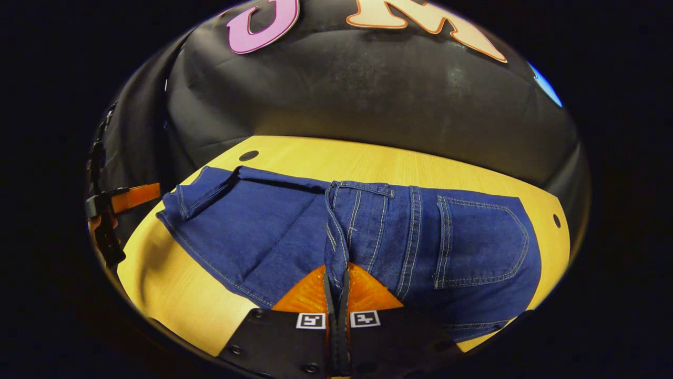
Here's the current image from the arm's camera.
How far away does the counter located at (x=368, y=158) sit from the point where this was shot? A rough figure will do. 35 cm
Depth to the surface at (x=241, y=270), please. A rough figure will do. 14 cm
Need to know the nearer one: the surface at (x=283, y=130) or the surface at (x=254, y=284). The surface at (x=254, y=284)
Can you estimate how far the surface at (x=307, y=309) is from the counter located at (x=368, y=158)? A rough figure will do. 33 cm
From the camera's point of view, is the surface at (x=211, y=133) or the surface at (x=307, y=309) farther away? The surface at (x=211, y=133)
